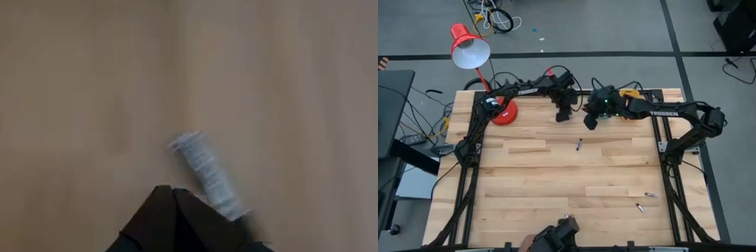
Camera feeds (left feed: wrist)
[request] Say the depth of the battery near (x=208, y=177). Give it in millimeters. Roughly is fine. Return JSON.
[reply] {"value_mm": 119}
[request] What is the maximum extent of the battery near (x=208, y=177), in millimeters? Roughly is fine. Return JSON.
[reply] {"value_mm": 32}
